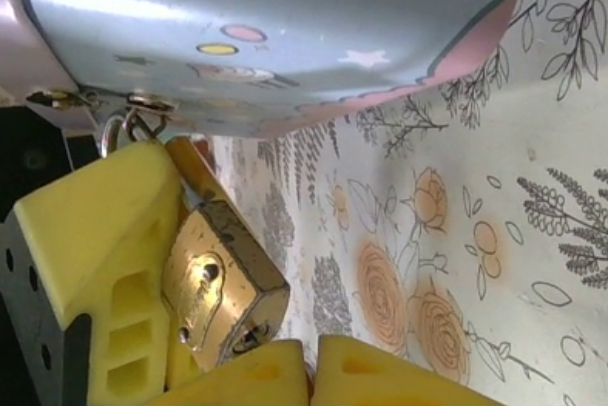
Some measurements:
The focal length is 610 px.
Please estimate the fingertips' distance from the padlock at 226,294. Answer: Roughly 2.7 centimetres
